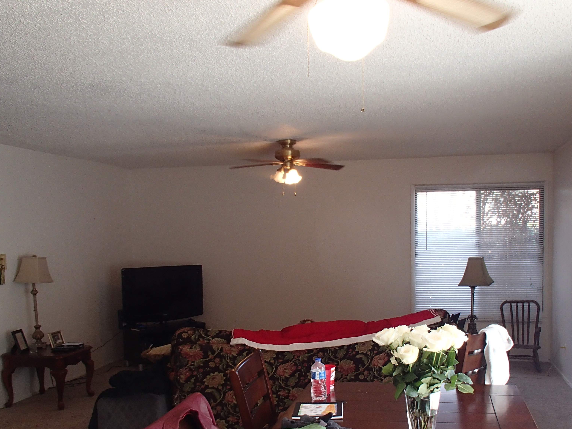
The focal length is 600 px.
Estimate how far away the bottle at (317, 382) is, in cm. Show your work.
Endpoints: (318, 357), (319, 401)
Physical span ≈ 20.4 cm
Span in the image = √((319 − 318)² + (401 − 357)²) = 44 px
Depth = focal length × physical span / span in the image = 600 × 20.4 / 44 = 278.2 cm
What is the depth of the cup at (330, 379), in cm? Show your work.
Endpoints: (327, 364), (329, 394)
Physical span ≈ 15.2 cm
Span in the image = √((329 − 327)² + (394 − 364)²) = 30 px
Depth = focal length × physical span / span in the image = 600 × 15.2 / 30 = 304.0 cm
